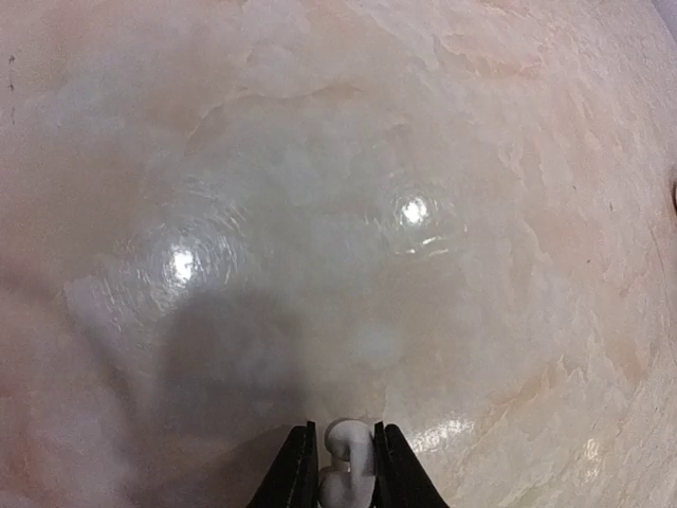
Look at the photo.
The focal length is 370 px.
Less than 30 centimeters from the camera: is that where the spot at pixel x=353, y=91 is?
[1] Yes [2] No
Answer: [1] Yes
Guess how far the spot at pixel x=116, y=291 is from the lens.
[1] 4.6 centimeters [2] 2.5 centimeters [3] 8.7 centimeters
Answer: [3] 8.7 centimeters
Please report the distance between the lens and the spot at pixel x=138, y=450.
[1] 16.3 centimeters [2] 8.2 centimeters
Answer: [2] 8.2 centimeters
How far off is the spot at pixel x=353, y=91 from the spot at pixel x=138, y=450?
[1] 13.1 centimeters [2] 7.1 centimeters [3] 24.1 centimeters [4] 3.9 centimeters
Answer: [1] 13.1 centimeters
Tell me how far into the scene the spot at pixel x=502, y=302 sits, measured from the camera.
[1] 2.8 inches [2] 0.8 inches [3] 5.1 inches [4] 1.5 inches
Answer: [3] 5.1 inches
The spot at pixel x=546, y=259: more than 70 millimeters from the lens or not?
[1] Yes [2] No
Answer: [1] Yes
